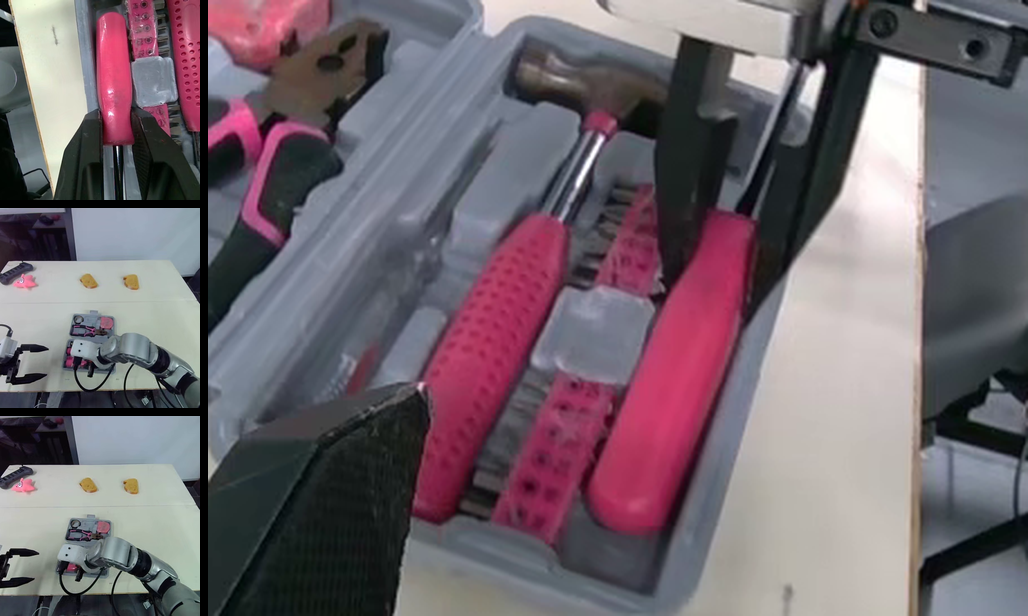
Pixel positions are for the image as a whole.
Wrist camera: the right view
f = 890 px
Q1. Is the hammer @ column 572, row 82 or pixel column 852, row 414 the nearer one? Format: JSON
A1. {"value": "pixel column 852, row 414"}

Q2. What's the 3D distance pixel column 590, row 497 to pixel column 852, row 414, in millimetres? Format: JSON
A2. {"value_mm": 92}

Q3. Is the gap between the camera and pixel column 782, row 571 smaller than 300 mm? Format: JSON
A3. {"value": true}

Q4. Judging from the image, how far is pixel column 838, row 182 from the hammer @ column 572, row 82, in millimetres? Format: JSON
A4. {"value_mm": 123}

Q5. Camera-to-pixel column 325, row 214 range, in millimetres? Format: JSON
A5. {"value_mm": 254}

